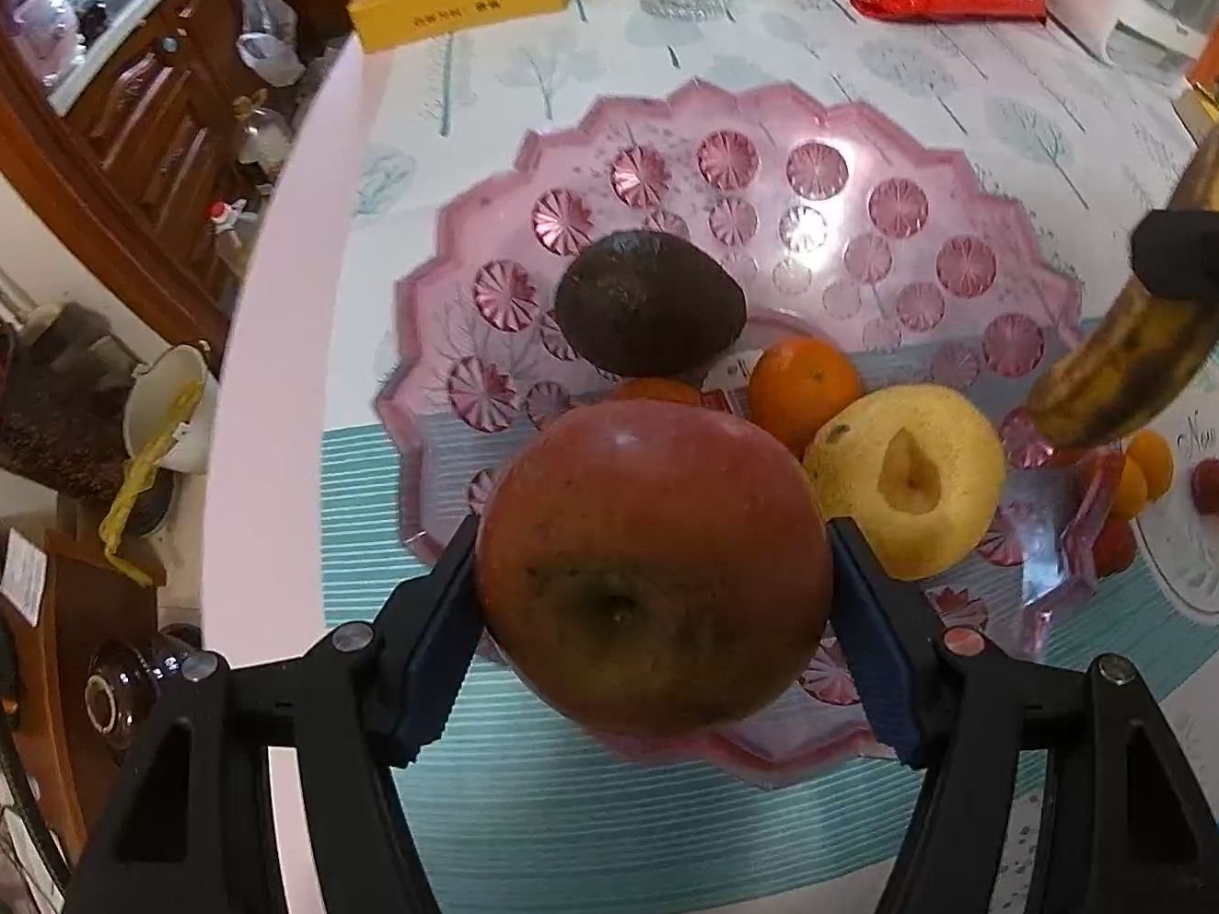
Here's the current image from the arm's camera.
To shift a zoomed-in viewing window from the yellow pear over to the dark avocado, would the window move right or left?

left

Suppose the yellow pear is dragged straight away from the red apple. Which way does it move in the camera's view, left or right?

right

